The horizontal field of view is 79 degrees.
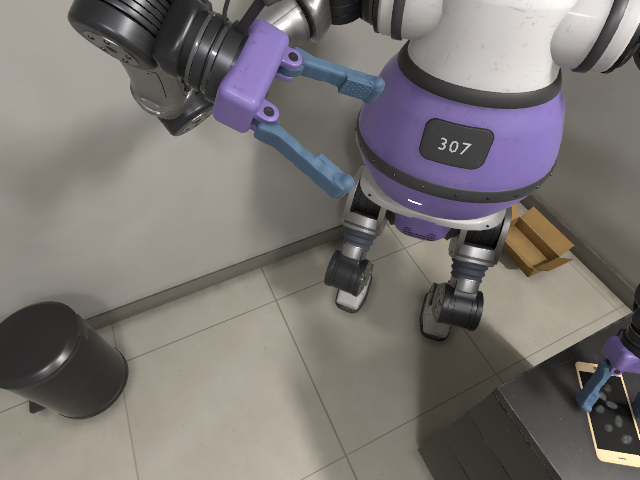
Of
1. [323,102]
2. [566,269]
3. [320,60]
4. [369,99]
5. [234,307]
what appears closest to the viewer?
[320,60]

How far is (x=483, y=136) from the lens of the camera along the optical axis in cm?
65.7

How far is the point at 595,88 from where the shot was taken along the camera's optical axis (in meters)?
1.38

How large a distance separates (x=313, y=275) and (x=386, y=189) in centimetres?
82.2

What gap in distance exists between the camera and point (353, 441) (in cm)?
125.2

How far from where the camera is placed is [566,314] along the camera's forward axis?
152.1 centimetres

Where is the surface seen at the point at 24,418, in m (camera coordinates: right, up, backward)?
(-0.972, -0.587, -1.285)

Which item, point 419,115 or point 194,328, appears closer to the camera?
point 419,115

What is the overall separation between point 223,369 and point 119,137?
84.2 centimetres

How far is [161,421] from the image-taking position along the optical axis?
1.28m

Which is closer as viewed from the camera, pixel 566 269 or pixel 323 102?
pixel 323 102

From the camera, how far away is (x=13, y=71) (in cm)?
76.4

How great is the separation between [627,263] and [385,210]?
3.475ft

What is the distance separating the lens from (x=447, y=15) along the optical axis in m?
0.58

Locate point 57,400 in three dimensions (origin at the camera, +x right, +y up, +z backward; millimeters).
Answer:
(-754, -461, -1122)

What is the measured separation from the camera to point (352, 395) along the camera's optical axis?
4.383 feet

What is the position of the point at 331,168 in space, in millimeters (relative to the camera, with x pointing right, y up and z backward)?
(10, 61, -334)

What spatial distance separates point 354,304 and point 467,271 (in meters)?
0.50

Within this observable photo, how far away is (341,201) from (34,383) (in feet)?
3.66

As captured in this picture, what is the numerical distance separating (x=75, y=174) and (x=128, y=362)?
2.416 ft

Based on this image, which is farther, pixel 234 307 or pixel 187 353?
pixel 234 307

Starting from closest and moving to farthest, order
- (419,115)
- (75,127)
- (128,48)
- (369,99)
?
(128,48) → (369,99) → (419,115) → (75,127)

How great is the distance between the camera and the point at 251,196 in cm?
131.1
